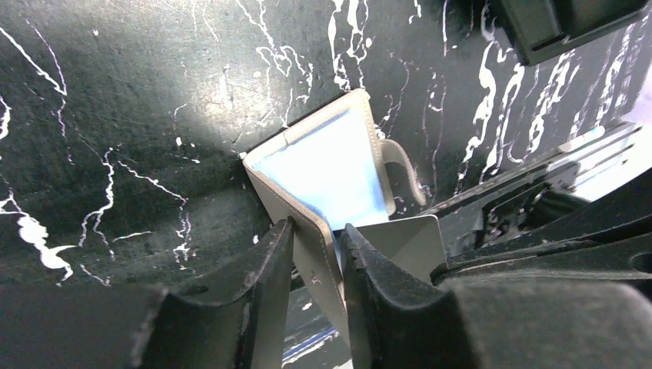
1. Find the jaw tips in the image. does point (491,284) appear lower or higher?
lower
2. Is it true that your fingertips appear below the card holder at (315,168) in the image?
yes
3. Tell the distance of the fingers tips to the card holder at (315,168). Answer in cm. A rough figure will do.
7 cm
